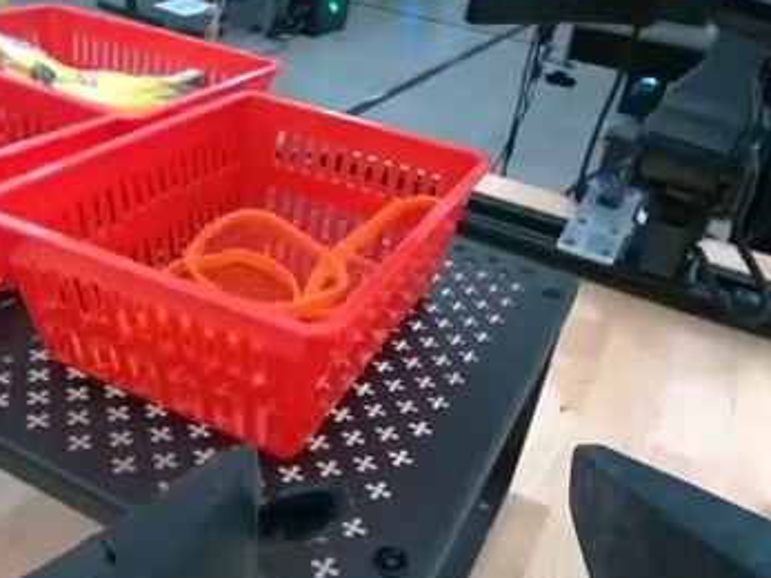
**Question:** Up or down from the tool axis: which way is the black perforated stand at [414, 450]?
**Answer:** down

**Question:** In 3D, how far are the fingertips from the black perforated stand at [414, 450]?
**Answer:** 11.0 cm

